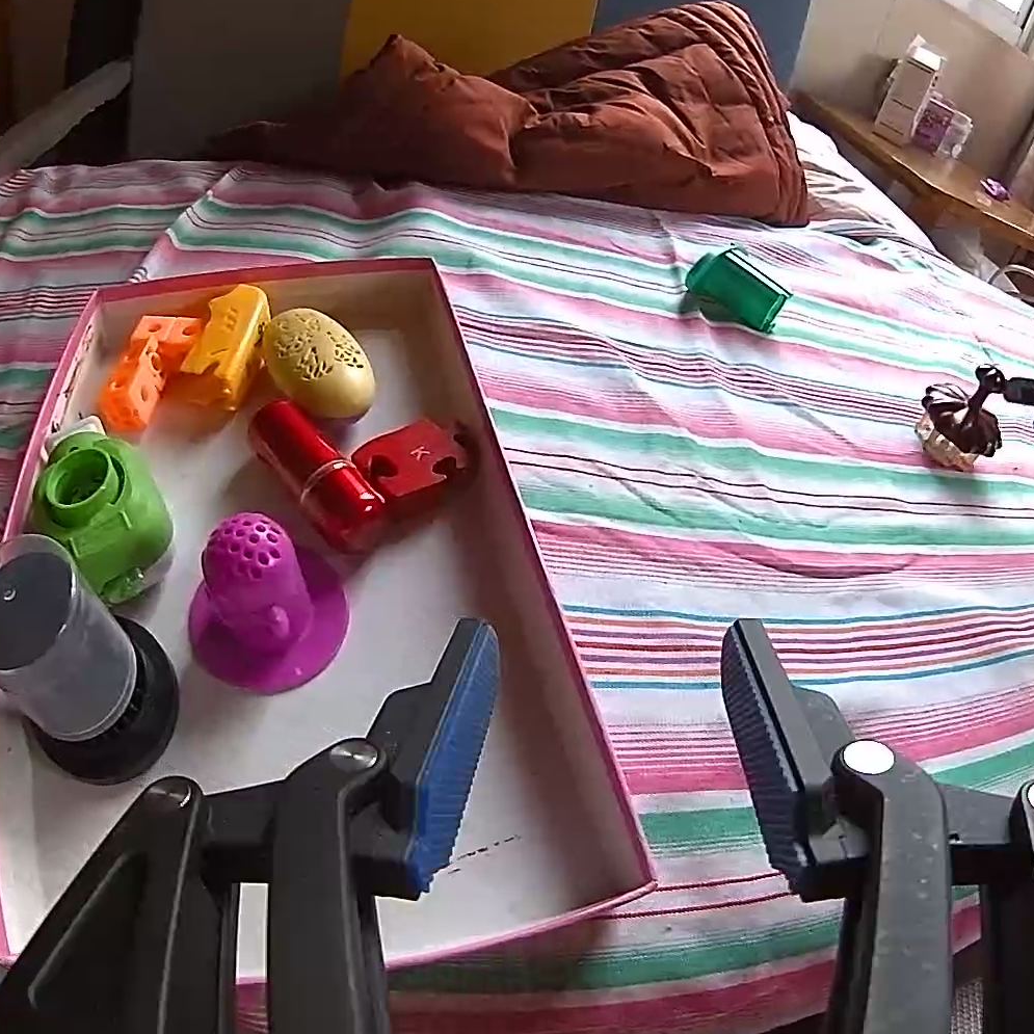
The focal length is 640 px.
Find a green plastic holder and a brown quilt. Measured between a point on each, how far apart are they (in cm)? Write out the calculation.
Green plastic holder: pixel (723, 279), depth ≈ 41.4 cm
Brown quilt: pixel (665, 109), depth ≈ 52.0 cm
Difference in the image plane ≈ 20.1 cm
Depth difference = 52.0 - 41.4 = 10.6 cm
Total distance = √(difference in the image plane² + depth difference²) = √(20.1² + 10.6²) = 22.7 cm
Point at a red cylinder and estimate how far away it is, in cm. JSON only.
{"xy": [337, 499], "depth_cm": 20.6}
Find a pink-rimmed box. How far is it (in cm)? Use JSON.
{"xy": [550, 846], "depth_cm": 16.4}
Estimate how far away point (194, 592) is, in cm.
18.7
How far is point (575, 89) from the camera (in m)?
0.550
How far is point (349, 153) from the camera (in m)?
0.412
